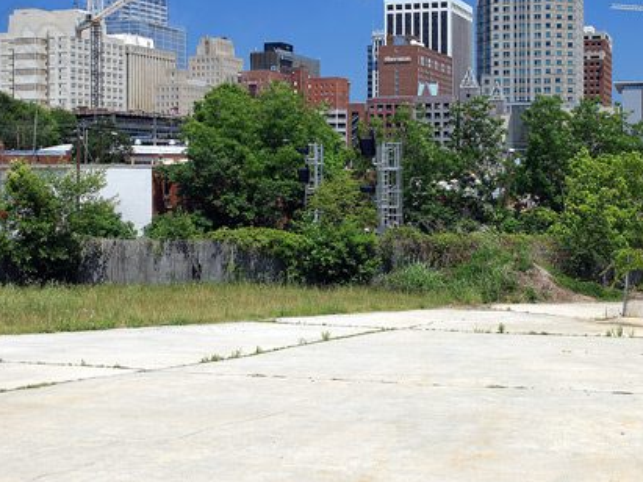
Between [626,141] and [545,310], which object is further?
[626,141]

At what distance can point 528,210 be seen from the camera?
55418 mm

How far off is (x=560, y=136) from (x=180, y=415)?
47487 mm

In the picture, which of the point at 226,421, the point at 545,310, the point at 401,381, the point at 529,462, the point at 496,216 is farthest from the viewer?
the point at 496,216

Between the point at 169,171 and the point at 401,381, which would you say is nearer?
the point at 401,381

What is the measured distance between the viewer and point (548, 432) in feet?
31.5

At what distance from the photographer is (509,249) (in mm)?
33552

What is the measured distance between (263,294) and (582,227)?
14.1m

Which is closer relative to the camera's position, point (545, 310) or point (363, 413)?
point (363, 413)

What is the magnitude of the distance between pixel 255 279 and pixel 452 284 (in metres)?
7.53

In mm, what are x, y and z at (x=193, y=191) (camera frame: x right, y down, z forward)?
(-7534, -2923, 53879)

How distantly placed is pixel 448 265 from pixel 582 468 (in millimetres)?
25240

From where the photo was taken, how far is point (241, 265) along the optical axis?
34.8 metres

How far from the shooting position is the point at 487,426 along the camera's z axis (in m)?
9.90

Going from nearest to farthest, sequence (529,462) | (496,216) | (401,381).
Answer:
1. (529,462)
2. (401,381)
3. (496,216)

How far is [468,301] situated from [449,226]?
1967cm

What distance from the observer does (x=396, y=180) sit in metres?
40.2

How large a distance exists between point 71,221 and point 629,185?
21.2 metres

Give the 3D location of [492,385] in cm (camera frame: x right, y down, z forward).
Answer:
(235, 198, 1275)

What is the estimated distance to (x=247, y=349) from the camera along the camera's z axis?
16798 millimetres

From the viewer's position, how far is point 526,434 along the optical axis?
9512 mm

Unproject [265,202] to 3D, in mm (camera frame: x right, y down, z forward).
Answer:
(-3300, -2278, 53873)

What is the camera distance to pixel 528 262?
33.3m
